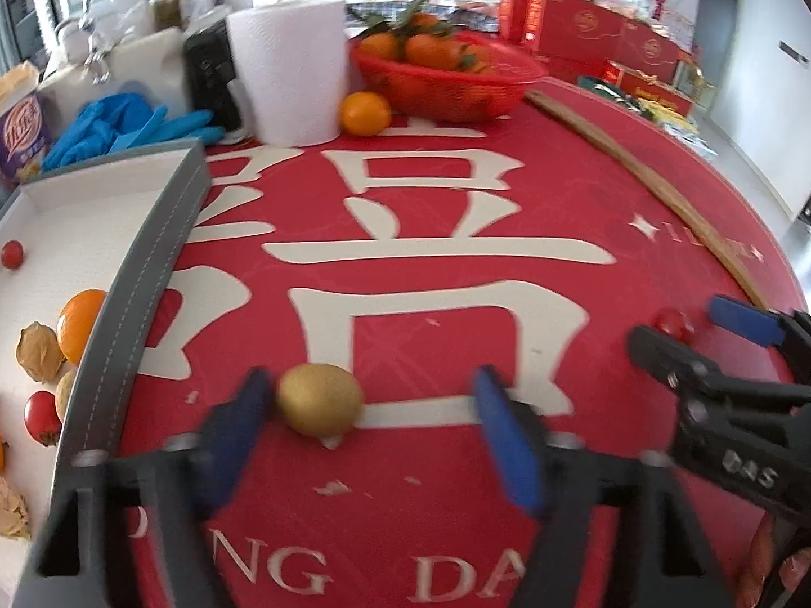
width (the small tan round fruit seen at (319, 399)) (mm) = 28
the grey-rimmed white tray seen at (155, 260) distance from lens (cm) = 14
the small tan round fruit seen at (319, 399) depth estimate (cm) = 10
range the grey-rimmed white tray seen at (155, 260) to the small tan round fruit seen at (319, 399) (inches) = 4
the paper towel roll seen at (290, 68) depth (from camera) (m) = 0.18
